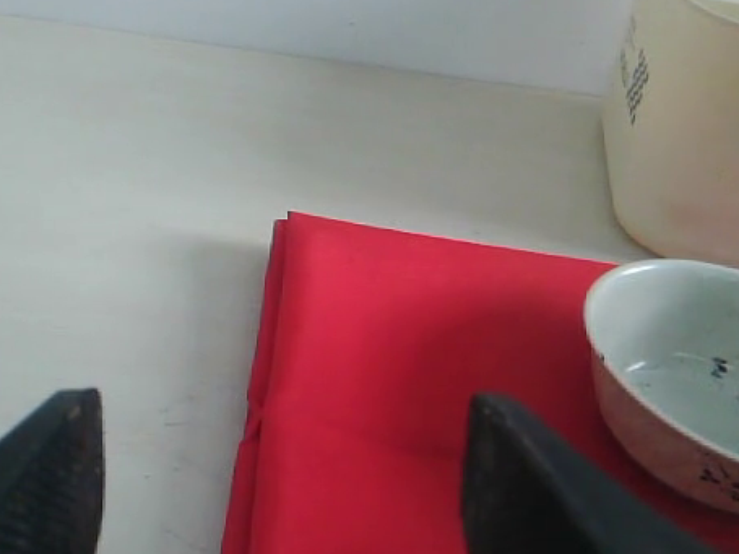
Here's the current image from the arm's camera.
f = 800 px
Q: From the fingertips, how far forward (along the gripper axis) is the cream bin at (710, 91)?
(a) 11.9 in
(b) 18.7 in
A: a
Q: With respect to the gripper, is the cream bin at (710, 91) located on the left or on the right?
(a) right
(b) left
A: a
